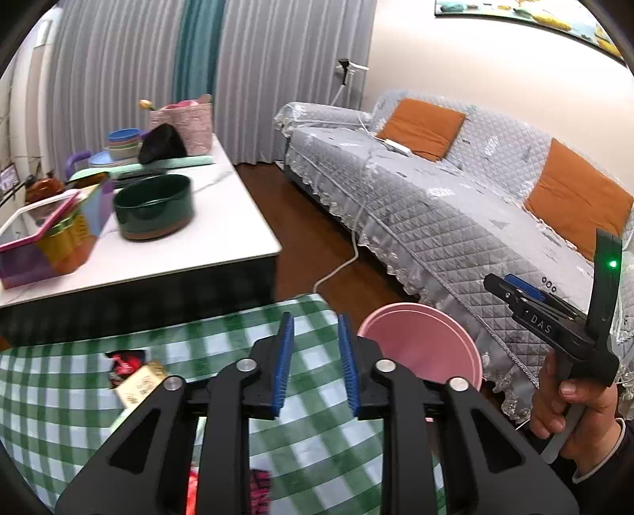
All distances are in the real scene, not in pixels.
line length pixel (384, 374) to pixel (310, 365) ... 24.7 cm
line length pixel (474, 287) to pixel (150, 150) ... 96.2 cm
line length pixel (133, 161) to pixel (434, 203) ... 90.9 cm
